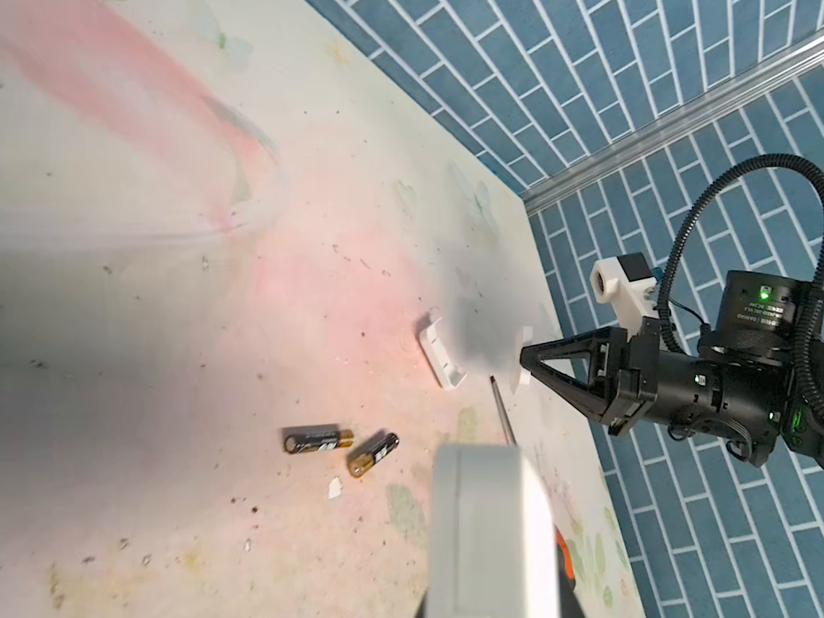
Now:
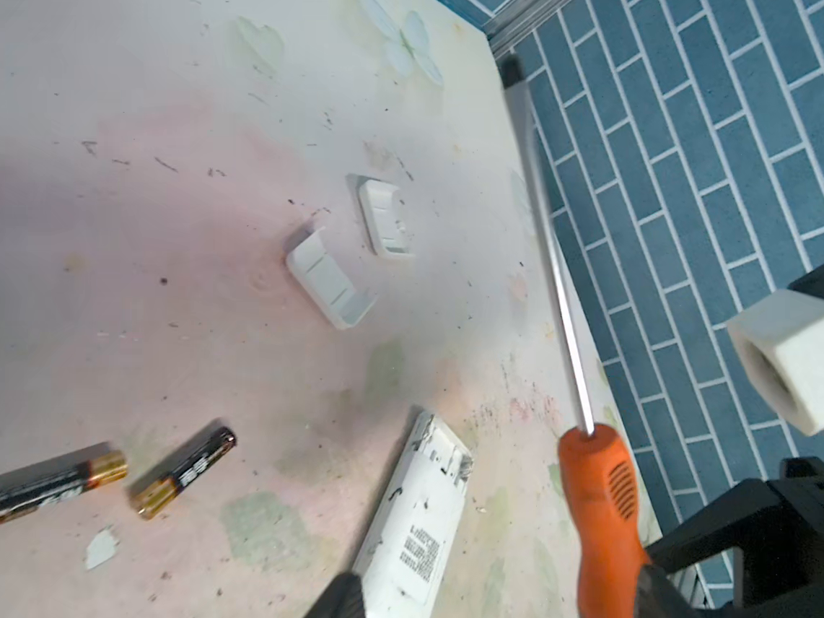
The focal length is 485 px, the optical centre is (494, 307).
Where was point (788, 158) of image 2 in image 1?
hidden
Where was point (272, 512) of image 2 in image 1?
[409, 501]
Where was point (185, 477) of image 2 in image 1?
[377, 456]
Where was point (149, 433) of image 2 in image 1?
[355, 426]
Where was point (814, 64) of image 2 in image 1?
[767, 251]
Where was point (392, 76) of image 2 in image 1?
[470, 223]
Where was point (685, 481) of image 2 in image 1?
[672, 592]
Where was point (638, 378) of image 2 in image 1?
[632, 491]
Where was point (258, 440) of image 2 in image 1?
[403, 450]
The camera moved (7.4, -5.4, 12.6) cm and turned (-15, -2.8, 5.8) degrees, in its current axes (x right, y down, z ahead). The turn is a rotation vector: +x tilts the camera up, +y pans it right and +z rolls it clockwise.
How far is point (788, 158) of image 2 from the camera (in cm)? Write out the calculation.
In image 1: hidden, so can't triangulate
Depth by eye ≈ 56.1 cm
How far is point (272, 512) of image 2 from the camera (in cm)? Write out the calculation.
In image 1: (409, 501)
Lens distortion: small, but non-square pixels can throw off triangulation
Depth by eye ≈ 23.6 cm
